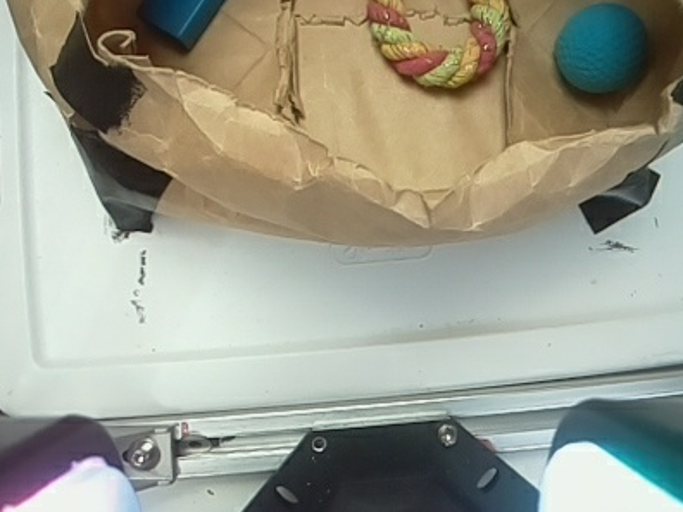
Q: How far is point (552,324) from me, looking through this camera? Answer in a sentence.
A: The estimated depth of point (552,324) from the camera is 28.3 cm.
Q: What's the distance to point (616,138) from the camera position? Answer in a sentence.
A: From the viewpoint of this photo, point (616,138) is 16.6 cm away.
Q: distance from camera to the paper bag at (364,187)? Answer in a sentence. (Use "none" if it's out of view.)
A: The distance between the lens and the paper bag at (364,187) is 16.0 cm.
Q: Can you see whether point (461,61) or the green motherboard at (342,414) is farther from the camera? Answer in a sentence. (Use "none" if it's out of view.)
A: none
